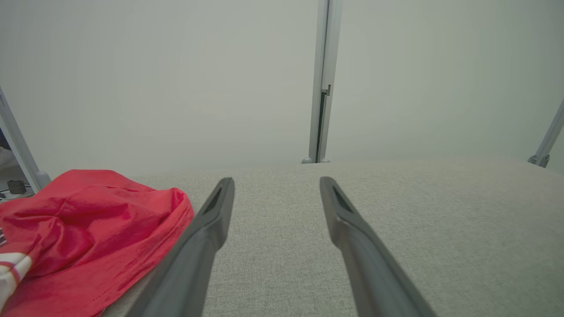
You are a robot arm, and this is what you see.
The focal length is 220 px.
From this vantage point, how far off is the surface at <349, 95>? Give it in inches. 27.9 inches
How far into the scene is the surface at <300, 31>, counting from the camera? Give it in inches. 24.5 inches
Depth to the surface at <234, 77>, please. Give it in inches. 25.8 inches
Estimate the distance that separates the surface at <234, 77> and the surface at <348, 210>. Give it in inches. 26.3 inches
